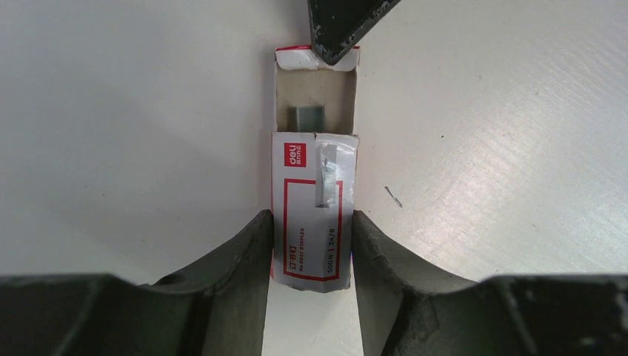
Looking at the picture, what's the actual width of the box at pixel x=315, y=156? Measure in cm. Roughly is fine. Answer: It's about 3 cm across.
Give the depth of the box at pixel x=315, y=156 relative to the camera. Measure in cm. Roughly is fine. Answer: Roughly 13 cm from the viewpoint.
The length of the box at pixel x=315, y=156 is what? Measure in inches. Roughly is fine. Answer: About 4 in.
